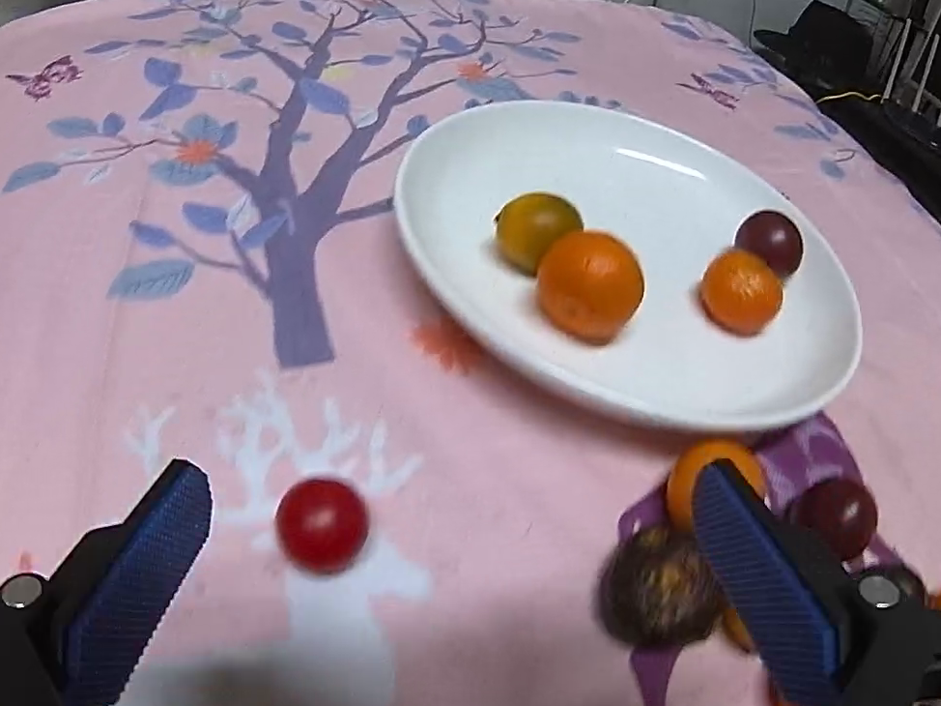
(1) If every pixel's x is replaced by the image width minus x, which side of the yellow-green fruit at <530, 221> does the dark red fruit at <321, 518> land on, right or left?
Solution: right
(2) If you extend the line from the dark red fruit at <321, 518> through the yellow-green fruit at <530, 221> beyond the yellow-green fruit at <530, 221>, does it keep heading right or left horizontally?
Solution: right
